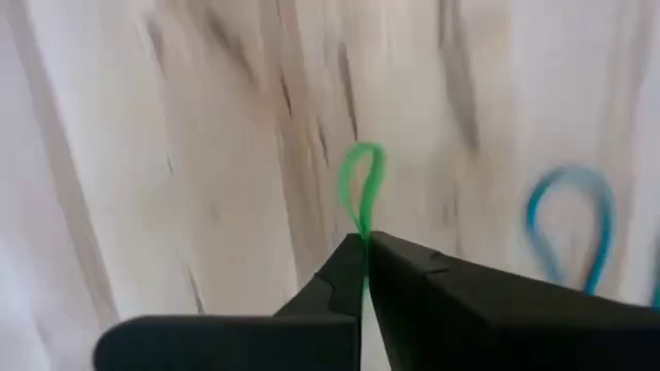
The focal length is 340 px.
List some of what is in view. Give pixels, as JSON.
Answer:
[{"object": "green band", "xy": [360, 186]}, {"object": "blue band", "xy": [569, 229]}]

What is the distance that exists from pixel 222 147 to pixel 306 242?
0.051m

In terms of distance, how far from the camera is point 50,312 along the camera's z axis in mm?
156

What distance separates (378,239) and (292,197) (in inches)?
2.06

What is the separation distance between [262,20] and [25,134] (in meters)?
0.110

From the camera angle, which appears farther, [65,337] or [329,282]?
[65,337]

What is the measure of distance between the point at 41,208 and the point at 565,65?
0.217 m

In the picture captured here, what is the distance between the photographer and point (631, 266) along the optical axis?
0.430ft

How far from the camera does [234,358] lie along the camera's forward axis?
36mm

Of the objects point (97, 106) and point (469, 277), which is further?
point (97, 106)

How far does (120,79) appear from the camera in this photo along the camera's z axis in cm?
12.9

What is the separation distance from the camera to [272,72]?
0.124 m

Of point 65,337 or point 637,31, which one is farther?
point 65,337

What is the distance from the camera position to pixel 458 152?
0.126 m

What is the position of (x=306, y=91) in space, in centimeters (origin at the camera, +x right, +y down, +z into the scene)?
(-0.9, -3.6, 12.5)

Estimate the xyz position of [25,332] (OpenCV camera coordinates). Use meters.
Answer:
(-0.147, 0.070, 0.160)

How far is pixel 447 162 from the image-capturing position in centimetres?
12.7

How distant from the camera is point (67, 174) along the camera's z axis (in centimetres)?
13.9
